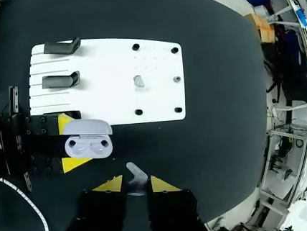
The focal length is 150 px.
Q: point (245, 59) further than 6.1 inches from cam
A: yes
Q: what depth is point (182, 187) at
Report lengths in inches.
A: 13.1
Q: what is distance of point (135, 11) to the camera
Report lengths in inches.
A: 10.4
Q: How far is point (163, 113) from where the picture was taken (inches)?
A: 11.4
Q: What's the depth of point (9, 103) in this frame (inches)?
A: 4.2
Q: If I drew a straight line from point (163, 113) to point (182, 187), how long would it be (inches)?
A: 7.4
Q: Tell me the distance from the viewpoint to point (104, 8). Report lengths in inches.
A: 9.5
